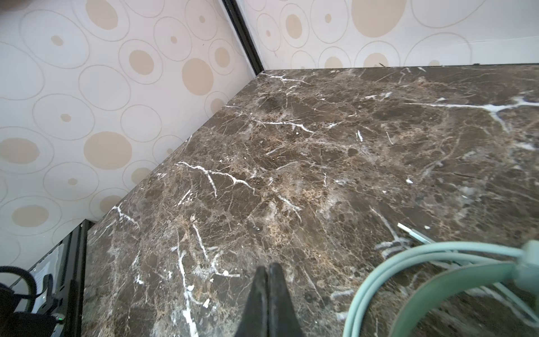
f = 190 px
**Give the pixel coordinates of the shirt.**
I can't find the shirt in this picture.

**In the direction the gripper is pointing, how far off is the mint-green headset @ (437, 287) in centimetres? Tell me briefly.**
2.1 cm or so.

